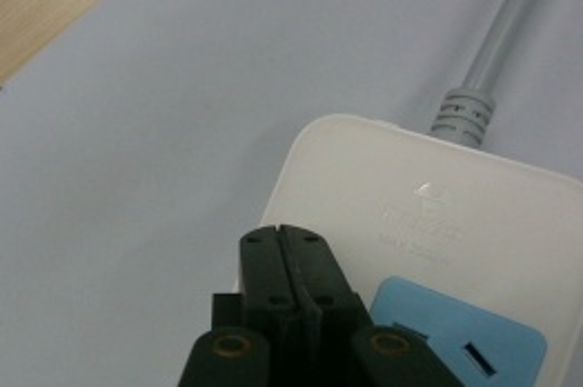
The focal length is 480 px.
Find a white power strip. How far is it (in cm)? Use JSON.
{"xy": [435, 214], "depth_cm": 10.8}
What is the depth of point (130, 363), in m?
0.153
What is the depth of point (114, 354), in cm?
15.5
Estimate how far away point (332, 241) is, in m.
0.113
